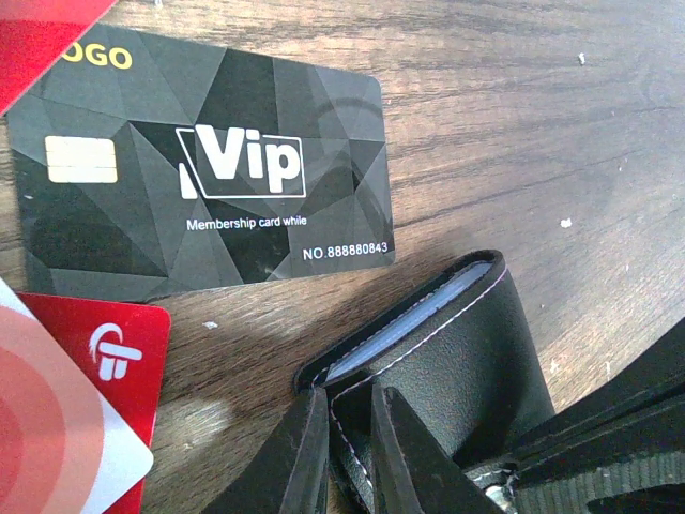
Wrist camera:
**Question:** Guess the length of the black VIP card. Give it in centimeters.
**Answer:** 8.6 centimetres

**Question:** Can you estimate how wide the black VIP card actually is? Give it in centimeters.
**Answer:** 5.3 centimetres

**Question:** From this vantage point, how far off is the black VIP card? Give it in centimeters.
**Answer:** 8.8 centimetres

